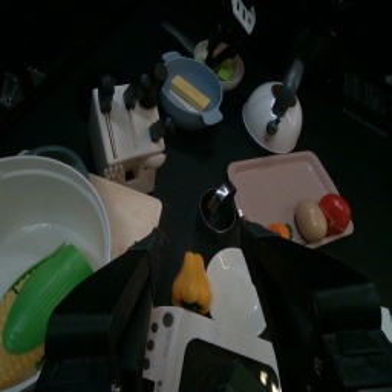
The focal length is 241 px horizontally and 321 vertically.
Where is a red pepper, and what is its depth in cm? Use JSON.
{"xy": [334, 212], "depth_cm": 37.6}
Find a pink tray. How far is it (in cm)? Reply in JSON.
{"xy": [268, 176], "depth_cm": 44.3}
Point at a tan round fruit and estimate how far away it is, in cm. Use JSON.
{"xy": [311, 221], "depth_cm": 37.4}
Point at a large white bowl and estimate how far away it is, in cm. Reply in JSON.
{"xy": [46, 192], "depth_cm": 19.2}
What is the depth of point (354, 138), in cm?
55.8
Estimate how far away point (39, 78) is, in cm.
42.4
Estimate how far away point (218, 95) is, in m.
0.461
